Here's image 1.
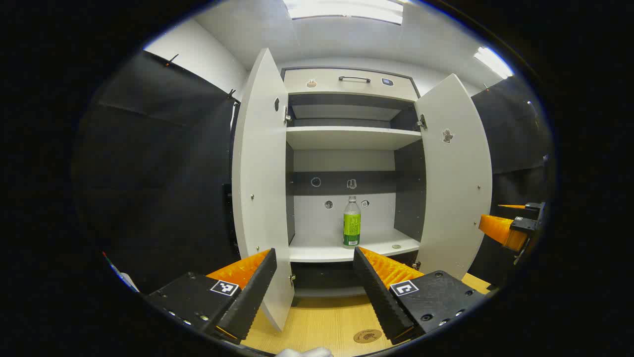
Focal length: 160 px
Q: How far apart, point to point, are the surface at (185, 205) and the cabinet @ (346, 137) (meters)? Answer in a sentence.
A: It's about 0.824 metres.
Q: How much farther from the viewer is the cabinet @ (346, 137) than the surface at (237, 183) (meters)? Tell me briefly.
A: Around 0.321 metres deeper.
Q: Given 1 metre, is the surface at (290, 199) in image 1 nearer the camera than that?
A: yes
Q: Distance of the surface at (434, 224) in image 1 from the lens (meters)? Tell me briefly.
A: 0.370 metres from the camera.
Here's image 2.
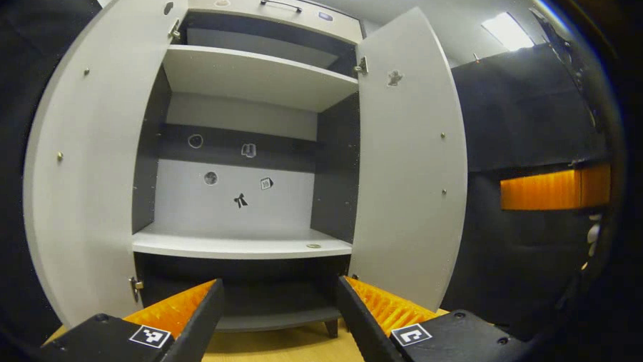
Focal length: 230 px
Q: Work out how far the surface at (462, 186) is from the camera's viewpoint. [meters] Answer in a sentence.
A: That's 0.282 metres.
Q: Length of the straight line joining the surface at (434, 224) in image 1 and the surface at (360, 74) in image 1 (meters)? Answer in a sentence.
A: My estimate is 0.626 metres.
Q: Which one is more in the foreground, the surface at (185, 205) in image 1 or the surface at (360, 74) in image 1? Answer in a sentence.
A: Pretty sure it's the surface at (360, 74) in image 1.
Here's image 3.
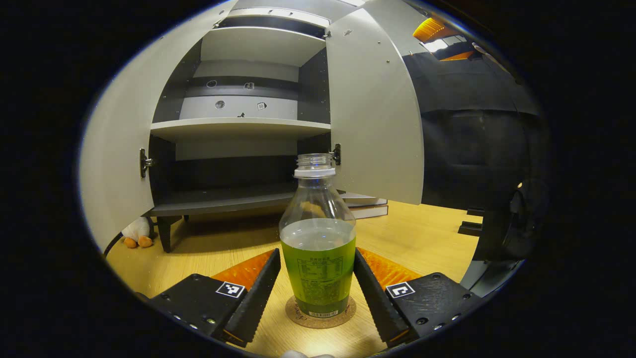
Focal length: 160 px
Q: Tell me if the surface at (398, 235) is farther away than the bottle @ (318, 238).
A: yes
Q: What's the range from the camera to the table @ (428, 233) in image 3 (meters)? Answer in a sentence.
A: It's about 0.346 metres away.
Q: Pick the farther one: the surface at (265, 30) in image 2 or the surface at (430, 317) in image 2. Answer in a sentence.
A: I think the surface at (265, 30) in image 2.
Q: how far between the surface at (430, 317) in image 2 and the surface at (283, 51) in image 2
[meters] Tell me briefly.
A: About 0.716 metres, straight-line.
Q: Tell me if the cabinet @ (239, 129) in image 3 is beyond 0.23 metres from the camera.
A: yes
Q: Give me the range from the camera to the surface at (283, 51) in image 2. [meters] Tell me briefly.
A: About 0.564 metres from the camera.
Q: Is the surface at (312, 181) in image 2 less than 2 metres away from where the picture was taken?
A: yes
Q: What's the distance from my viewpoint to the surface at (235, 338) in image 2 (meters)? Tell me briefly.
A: About 0.428 metres from the camera.
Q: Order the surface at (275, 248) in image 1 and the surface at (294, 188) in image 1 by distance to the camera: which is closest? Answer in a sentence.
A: The surface at (275, 248) in image 1 is closer.
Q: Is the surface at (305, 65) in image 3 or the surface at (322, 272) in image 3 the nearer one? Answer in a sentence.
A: The closer one is the surface at (322, 272) in image 3.
